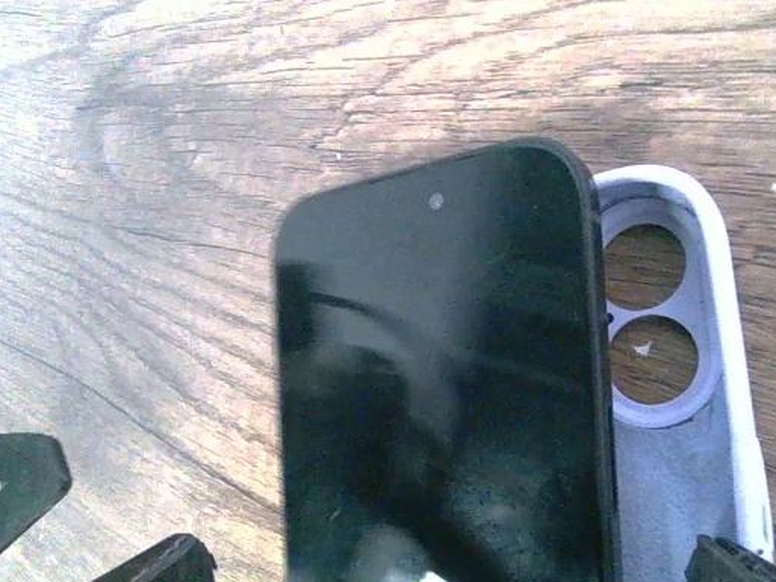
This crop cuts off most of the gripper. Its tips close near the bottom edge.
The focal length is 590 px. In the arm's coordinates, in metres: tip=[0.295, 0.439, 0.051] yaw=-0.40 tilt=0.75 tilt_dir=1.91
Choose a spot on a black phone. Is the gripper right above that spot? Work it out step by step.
Black phone: at (451, 520)
Going straight down, the gripper lands at: (472, 564)
Gap right in the picture ≈ -0.004 m
Gap up in the picture ≈ 0.007 m
Picture right, in the arm's axes = (cos(yaw), sin(yaw)) = (cos(-0.40), sin(-0.40)) = (0.921, -0.389)
Picture up, in the arm's axes = (-sin(yaw), cos(yaw)) = (0.389, 0.921)
Move = gap right · picture right + gap up · picture up = -0.004 · (0.921, -0.389) + 0.007 · (0.389, 0.921) = (-0.001, 0.008) m
Goal = tip + move = (0.295, 0.439) + (-0.001, 0.008) = (0.294, 0.447) m
Distance to move = √((-0.001)² + 0.008²) = 0.008 m
Lined up (within 0.02 m)? 0.008 < 0.02, so yes
